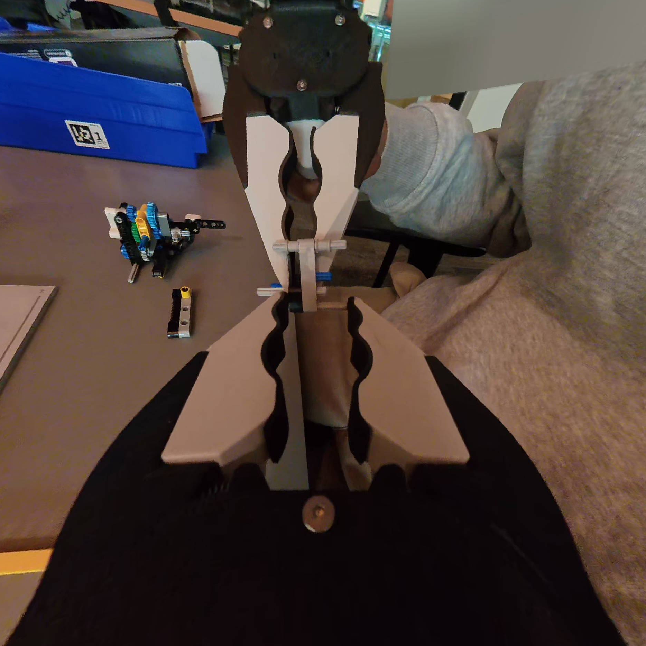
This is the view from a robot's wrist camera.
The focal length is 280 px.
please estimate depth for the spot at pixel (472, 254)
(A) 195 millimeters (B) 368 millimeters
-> B
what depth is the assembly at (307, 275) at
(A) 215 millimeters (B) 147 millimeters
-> B
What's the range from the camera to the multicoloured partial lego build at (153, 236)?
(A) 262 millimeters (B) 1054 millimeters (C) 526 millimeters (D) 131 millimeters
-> A
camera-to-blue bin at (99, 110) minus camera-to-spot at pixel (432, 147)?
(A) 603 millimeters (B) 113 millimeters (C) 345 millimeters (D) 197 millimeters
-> B
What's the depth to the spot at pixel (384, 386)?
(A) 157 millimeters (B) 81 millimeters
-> B
